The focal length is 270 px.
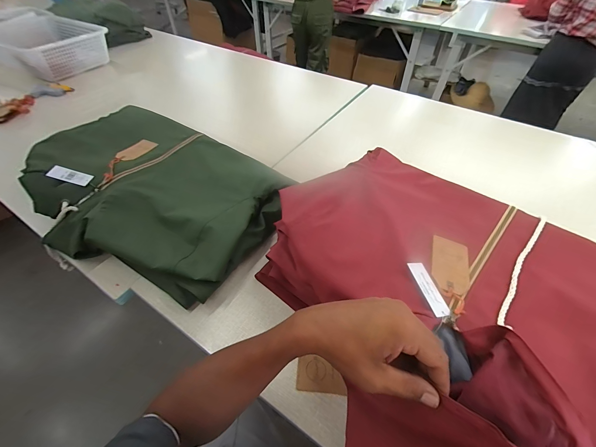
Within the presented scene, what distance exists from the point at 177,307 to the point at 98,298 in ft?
3.66

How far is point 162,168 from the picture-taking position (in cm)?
65.6

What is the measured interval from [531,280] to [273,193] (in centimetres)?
47.5

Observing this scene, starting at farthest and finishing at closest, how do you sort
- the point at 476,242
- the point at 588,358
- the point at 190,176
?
the point at 190,176 > the point at 476,242 > the point at 588,358

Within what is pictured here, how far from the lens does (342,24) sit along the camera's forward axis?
7.120 ft

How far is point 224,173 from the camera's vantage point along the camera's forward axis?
2.349 ft

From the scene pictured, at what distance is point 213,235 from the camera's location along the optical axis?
0.51m

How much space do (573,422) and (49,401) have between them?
1599mm

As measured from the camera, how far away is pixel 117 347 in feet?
4.17

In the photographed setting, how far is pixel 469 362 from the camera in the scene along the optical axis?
332 mm

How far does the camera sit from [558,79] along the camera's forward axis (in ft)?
5.08

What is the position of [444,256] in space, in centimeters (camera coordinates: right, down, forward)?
(24.0, 5.3, 43.7)

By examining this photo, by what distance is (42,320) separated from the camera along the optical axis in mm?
1200

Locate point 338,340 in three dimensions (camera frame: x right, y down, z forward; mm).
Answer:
(35, 102, 235)

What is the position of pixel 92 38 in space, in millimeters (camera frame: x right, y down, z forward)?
(-839, -757, 1093)

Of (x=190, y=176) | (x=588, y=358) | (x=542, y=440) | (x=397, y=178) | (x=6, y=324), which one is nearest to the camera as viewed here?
(x=542, y=440)

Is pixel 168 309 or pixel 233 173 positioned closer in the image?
pixel 168 309

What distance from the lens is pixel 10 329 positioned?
1137 mm

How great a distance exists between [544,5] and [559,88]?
738 mm

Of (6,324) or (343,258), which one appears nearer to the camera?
(343,258)

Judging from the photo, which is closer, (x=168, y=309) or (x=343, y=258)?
(x=343, y=258)

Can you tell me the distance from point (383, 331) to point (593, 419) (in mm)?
294

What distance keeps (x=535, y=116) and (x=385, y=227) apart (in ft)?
6.61
